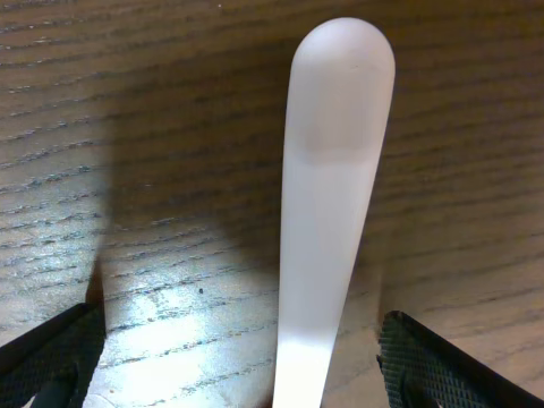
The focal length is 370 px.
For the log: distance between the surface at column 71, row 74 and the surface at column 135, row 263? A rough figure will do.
2 inches.
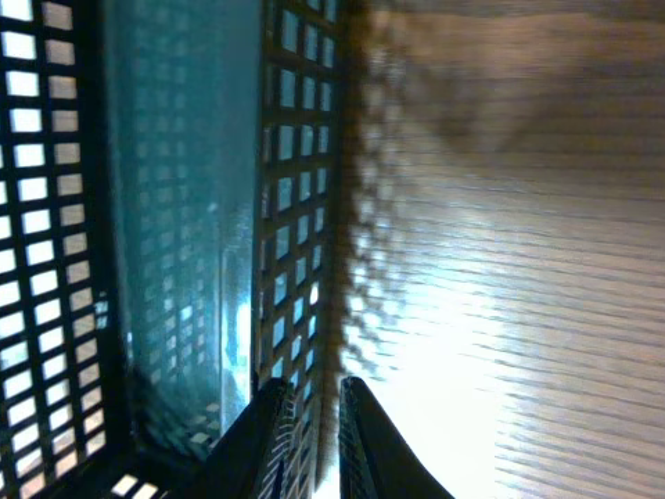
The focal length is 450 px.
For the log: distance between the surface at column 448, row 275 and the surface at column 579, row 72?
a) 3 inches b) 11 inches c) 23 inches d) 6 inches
a
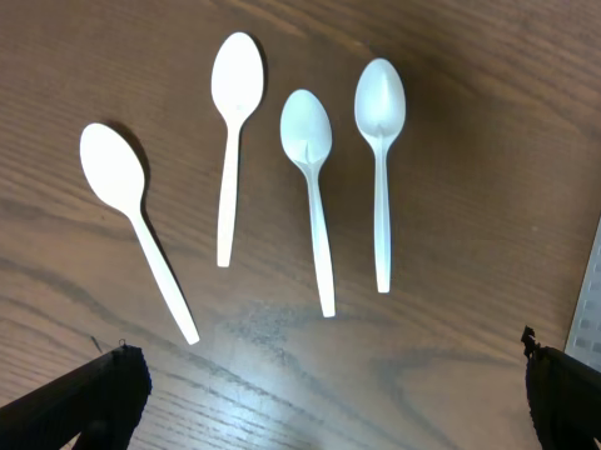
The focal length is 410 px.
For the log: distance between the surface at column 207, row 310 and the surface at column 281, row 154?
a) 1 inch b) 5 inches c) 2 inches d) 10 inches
b
